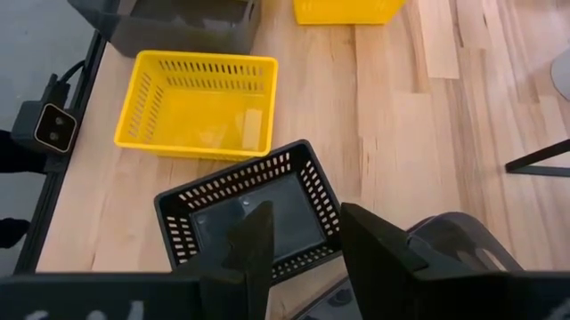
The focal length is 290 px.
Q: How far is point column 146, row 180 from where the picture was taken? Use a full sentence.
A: The z-distance from the camera to point column 146, row 180 is 12.7 inches.
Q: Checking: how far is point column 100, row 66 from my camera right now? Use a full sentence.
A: The range from the camera to point column 100, row 66 is 14.5 inches.
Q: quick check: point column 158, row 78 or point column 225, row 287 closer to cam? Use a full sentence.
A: Of point column 225, row 287 and point column 158, row 78, the one nearer the lens is point column 225, row 287.
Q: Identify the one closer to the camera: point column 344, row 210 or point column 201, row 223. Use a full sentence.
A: Of point column 344, row 210 and point column 201, row 223, the camera is closer to point column 344, row 210.
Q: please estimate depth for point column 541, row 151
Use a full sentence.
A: By my estimate, point column 541, row 151 is 11.4 inches from the camera.
